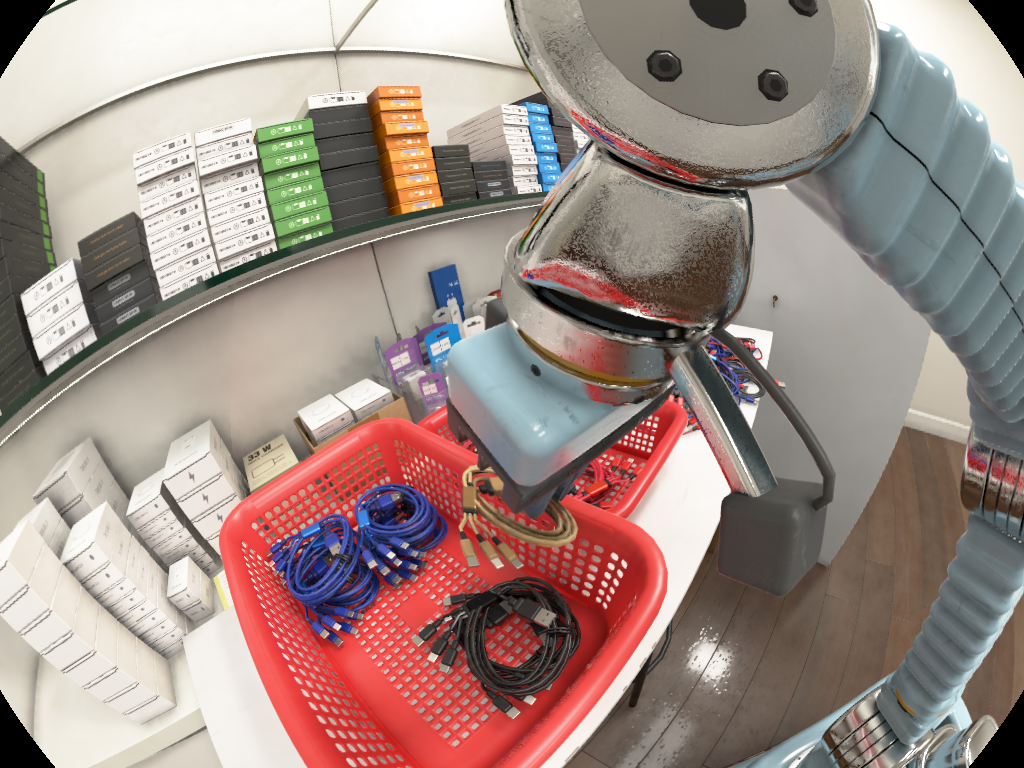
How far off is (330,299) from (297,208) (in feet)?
0.908

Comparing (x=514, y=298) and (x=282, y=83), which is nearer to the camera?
(x=514, y=298)

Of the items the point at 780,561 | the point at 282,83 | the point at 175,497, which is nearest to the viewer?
the point at 780,561

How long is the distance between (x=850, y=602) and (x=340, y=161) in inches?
61.93

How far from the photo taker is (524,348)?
4.14 inches

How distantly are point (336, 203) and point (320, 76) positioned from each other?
37.7 centimetres

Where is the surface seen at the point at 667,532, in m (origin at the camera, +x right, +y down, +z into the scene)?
(0.154, 0.147, 0.313)

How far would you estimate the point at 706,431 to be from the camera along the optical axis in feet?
0.267

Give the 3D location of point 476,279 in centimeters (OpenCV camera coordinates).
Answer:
(-8.1, -23.8, 79.2)

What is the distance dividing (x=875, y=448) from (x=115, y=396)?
1552 mm

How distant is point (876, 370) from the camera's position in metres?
0.519

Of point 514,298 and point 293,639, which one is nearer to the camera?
point 514,298

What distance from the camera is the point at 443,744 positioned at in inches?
6.44

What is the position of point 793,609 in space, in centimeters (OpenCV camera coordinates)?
(83.2, 66.7, 68.0)

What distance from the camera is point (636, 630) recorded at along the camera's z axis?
15.3 centimetres

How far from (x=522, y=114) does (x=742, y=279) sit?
59.0 cm

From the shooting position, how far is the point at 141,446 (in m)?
0.353

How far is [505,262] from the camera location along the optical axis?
0.320 ft

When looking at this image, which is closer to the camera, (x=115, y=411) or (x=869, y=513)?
(x=115, y=411)

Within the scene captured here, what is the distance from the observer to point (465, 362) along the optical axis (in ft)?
0.362

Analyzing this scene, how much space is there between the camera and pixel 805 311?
2.088 ft

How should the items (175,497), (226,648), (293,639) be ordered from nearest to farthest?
(293,639) < (226,648) < (175,497)

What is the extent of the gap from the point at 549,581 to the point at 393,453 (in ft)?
0.776
